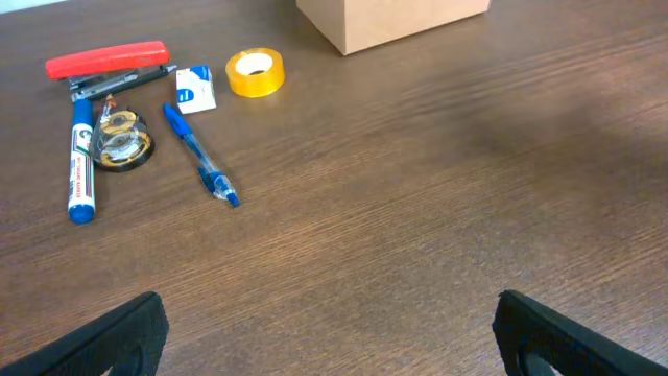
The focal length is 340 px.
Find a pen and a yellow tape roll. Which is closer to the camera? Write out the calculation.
Pen: pixel (214, 179), depth ≈ 25.6 cm
Yellow tape roll: pixel (256, 72), depth ≈ 31.9 cm
Compare the depths: 25.6 < 31.9
Closer: pen
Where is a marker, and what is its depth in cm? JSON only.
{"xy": [81, 187], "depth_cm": 24.6}
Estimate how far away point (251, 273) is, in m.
0.220
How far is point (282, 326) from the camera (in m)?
0.199
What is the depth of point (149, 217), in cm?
24.7
